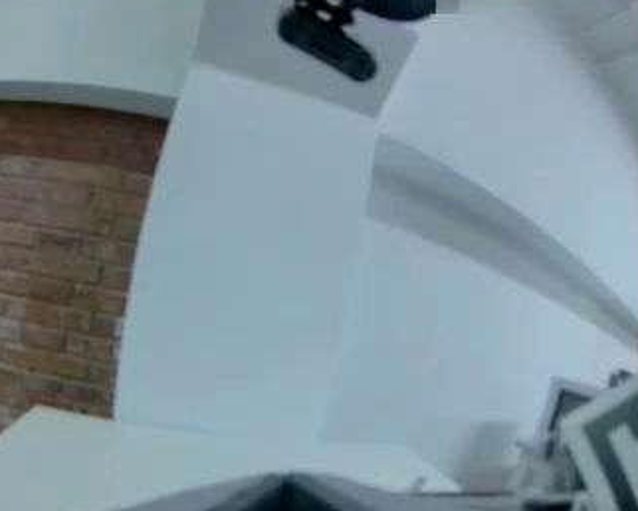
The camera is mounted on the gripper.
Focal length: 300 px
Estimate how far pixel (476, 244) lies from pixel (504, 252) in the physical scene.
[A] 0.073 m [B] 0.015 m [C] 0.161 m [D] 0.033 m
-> C
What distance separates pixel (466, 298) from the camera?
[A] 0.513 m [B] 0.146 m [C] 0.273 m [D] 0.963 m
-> D
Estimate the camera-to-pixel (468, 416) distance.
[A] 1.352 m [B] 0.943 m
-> B
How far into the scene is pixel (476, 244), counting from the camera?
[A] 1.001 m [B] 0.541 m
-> A
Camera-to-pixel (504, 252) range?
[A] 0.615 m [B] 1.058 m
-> B
